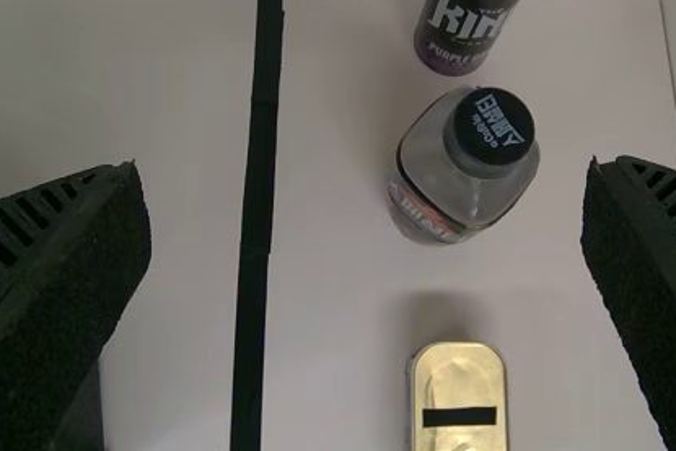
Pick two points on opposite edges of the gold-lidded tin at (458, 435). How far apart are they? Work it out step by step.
Real span: about 5.6 cm
Endpoints: (409, 435), (507, 435)
Span in the image = 507 - 409 = 98 px
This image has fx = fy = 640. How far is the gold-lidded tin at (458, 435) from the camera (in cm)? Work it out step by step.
Distance from the camera = focal length * real span / span in the image = 640 * 5.6 / 98 = 36.6 cm
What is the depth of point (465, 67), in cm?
46.1
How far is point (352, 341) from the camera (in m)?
0.409
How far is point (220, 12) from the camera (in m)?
0.465
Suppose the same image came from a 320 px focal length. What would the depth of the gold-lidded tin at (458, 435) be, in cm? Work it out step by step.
Distance from the camera = focal length * real span / span in the image = 320 * 5.6 / 98 = 18.3 cm
